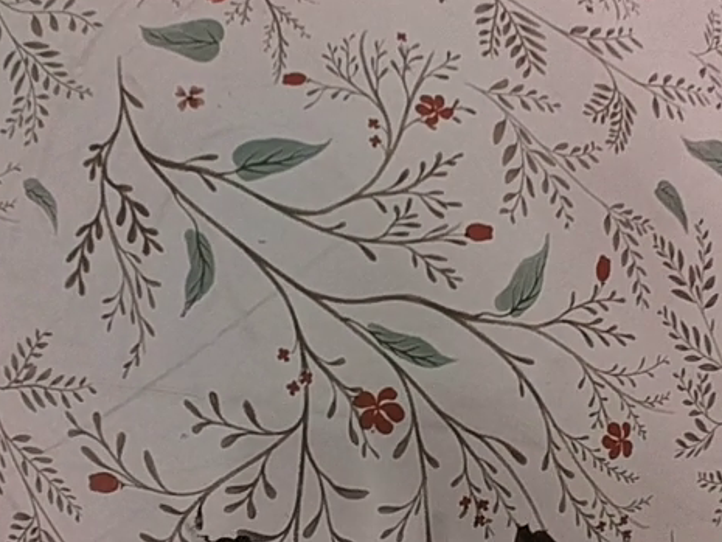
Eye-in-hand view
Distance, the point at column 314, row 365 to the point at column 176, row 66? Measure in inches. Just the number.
4.7
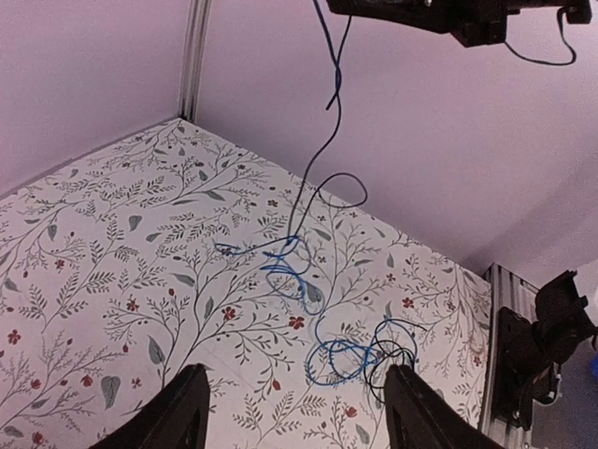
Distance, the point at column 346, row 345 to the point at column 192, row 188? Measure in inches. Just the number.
12.5
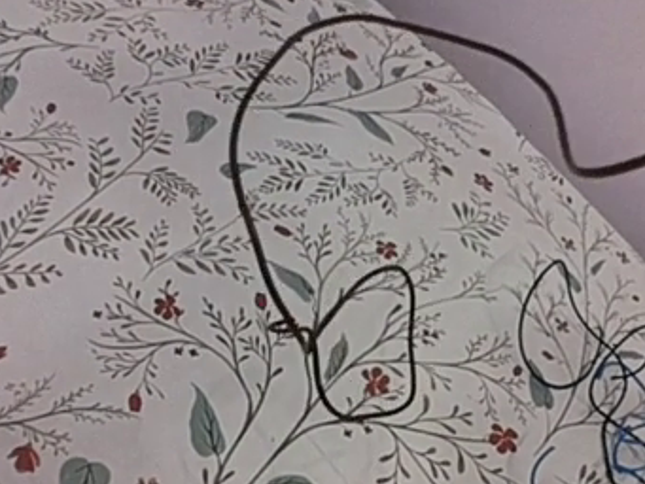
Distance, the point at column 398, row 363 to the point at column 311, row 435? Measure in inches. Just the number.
2.6
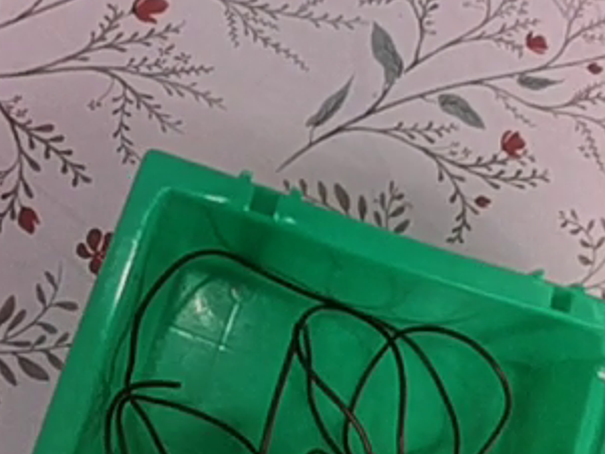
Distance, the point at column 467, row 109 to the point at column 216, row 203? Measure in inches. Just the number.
5.6
